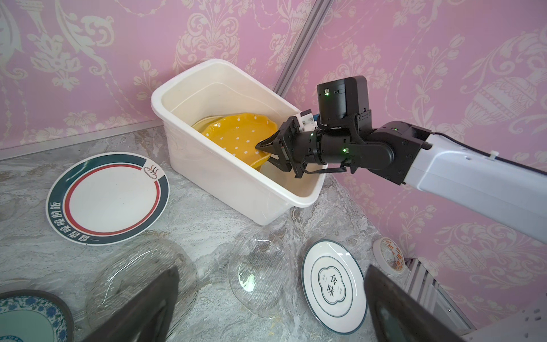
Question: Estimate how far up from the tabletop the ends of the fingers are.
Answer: 0.330m

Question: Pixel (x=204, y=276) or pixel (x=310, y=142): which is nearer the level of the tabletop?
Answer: pixel (x=204, y=276)

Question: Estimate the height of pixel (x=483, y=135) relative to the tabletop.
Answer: 0.329m

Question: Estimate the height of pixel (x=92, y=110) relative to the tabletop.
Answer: 0.042m

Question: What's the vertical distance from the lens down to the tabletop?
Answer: 0.428m

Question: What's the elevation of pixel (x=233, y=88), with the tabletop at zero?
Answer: 0.135m

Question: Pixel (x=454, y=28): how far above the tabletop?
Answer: 0.427m

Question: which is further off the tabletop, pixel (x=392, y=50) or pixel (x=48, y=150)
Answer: pixel (x=392, y=50)

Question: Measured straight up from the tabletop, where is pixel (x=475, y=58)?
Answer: 0.412m

